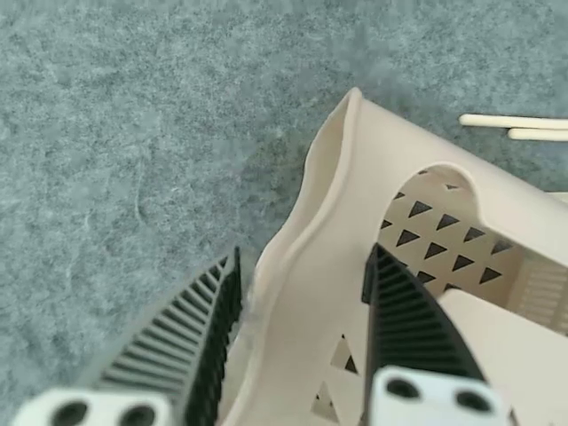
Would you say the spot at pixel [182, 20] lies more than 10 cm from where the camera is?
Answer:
yes
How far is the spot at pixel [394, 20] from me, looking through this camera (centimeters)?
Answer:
about 22.0 cm
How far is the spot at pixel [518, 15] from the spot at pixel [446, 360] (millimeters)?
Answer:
about 223 mm
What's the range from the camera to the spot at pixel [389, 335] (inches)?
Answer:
about 3.7 in
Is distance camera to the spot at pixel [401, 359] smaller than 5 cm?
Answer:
no
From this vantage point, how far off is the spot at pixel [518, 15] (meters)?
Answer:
about 0.226 m
